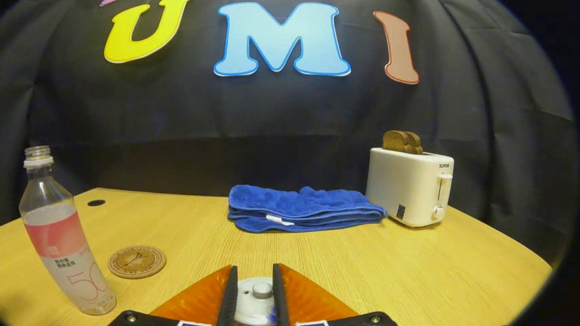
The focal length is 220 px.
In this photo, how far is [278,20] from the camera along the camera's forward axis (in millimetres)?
563

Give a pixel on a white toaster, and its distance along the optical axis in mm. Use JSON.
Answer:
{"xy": [409, 185], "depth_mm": 414}

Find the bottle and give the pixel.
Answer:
(63, 242)

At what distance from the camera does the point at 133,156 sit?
0.549 meters

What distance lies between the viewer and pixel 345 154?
25.23 inches

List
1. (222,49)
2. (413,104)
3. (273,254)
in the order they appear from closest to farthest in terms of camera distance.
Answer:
1. (273,254)
2. (222,49)
3. (413,104)

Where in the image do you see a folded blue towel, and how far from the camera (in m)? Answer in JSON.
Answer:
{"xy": [302, 208], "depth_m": 0.469}

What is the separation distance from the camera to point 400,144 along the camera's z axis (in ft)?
1.587

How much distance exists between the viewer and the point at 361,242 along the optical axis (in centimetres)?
35.4

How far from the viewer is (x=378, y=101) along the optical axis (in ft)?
2.075

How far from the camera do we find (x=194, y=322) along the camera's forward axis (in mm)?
61

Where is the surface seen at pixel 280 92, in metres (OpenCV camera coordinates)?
(-0.023, -0.230, 0.593)

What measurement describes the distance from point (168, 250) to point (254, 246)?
0.148 metres

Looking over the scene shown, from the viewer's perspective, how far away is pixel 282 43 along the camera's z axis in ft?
1.879

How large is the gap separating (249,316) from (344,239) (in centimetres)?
29.7

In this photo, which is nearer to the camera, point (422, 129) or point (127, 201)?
point (127, 201)

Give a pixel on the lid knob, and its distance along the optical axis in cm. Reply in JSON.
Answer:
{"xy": [262, 289], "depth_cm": 12.6}

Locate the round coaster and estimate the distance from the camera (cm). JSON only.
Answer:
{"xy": [137, 261], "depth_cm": 22.7}

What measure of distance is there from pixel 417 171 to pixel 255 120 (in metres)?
0.444

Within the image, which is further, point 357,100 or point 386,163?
point 357,100

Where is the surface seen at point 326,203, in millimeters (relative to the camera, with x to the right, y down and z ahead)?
(89, 107, 497)

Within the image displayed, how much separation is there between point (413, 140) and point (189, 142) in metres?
0.614
